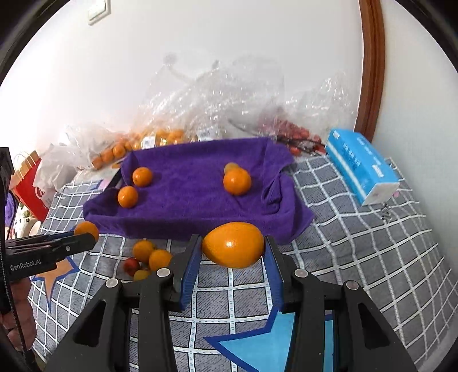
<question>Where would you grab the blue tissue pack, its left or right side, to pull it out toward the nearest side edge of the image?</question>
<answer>right</answer>
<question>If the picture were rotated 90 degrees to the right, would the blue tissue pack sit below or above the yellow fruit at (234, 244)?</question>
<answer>below</answer>
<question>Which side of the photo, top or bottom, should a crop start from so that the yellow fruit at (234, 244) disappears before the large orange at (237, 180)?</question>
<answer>bottom</answer>
